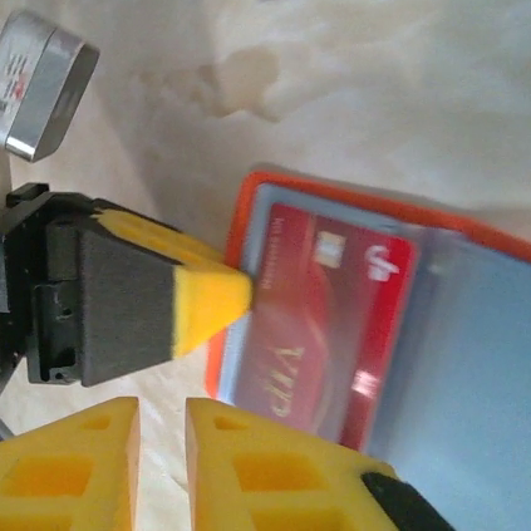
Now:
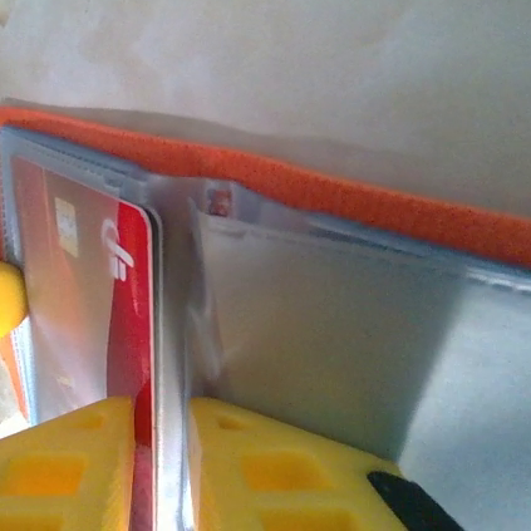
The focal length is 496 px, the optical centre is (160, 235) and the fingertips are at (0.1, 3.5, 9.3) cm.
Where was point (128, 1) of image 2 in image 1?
[393, 132]
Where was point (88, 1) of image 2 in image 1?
[360, 125]
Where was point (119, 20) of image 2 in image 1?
[383, 140]
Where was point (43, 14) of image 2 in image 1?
[316, 123]
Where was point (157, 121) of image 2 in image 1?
[399, 195]
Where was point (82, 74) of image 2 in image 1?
[341, 162]
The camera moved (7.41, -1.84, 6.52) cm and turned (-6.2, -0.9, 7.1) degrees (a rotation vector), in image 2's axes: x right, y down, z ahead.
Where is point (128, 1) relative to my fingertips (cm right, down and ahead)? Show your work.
In image 1: (393, 132)
Lens distortion: small
With the camera's turn undone = (393, 132) rotated by (6.2, 0.9, -7.1) degrees = (392, 44)
Shift in x = 392 − 128 = 264 px
Pixels from centre = 392 − 160 = 232 px
Depth = (focal length × move right − pixels from centre × move ahead) / shift = (496 × 7.41 − 232 × 6.52) / 264 = (3675.36 − 1512.64) / 264 = 2162.72 / 264 = 8.2 cm
Right of the camera = (x − centre x) × depth / focal length = (128 − 160) × 8.2 / 496 = -0.5 cm
Down from the camera = (y − centre y) × depth / focal length = (1 − 235) × 8.2 / 496 = -3.9 cm
From the fingertips = (right, down, depth) − fingertips = (-0.5, -3.9, 8.2) − (0.1, 3.5, 9.3) = (-0.6, -7.4, -1.1) cm
Between the fingers? no
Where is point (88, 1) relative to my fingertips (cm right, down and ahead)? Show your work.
In image 1: (360, 125)
Lens distortion: small
With the camera's turn undone = (360, 125) rotated by (6.2, 0.9, -7.1) degrees = (357, 41)
Shift in x = 357 − 88 = 269 px
Pixels from centre = 357 − 160 = 197 px
Depth = (focal length × move right − pixels from centre × move ahead) / shift = (496 × 7.41 − 197 × 6.52) / 269 = (3675.36 − 1284.44) / 269 = 2390.92 / 269 = 8.9 cm
Right of the camera = (x − centre x) × depth / focal length = (88 − 160) × 8.9 / 496 = -1.3 cm
Down from the camera = (y − centre y) × depth / focal length = (1 − 235) × 8.9 / 496 = -4.2 cm
From the fingertips = (right, down, depth) − fingertips = (-1.3, -4.2, 8.9) − (0.1, 3.5, 9.3) = (-1.4, -7.7, -0.4) cm
Between the fingers? no
